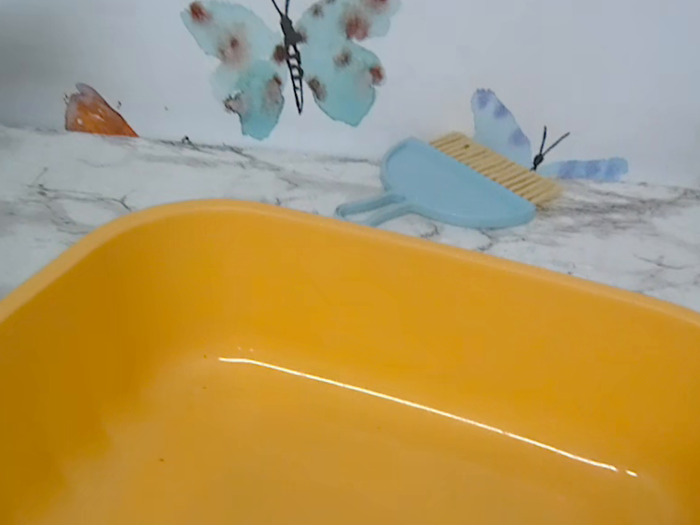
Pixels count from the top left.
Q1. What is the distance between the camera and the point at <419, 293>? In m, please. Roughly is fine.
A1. Roughly 0.24 m

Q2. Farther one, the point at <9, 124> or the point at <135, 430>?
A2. The point at <9, 124>

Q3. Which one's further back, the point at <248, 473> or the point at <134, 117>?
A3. The point at <134, 117>

